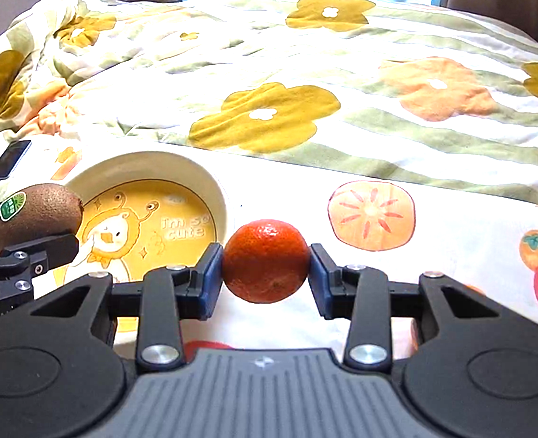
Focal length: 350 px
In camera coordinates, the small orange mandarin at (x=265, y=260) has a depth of twelve centimetres.
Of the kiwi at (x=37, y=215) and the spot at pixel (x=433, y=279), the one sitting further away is the kiwi at (x=37, y=215).
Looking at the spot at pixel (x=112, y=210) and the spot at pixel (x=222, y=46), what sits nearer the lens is the spot at pixel (x=112, y=210).
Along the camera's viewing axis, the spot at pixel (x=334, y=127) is sixty-two centimetres out.
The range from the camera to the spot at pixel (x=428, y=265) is twenty-seven centimetres.
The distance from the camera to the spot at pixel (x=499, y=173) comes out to fifty-three centimetres.
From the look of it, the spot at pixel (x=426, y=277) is nine centimetres from the camera.
